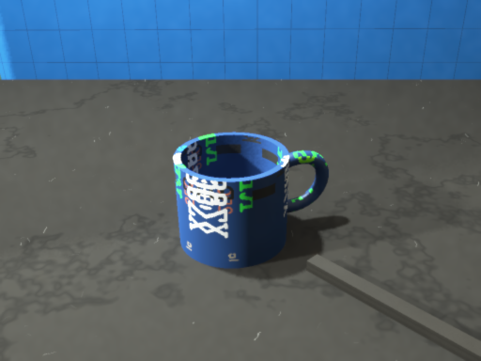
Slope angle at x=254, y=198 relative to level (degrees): 90
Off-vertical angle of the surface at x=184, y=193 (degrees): 0
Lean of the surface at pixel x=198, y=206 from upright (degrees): 0
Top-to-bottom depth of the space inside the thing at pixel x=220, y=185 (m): 0.060
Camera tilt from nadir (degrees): 62
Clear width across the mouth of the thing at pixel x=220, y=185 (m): 0.070
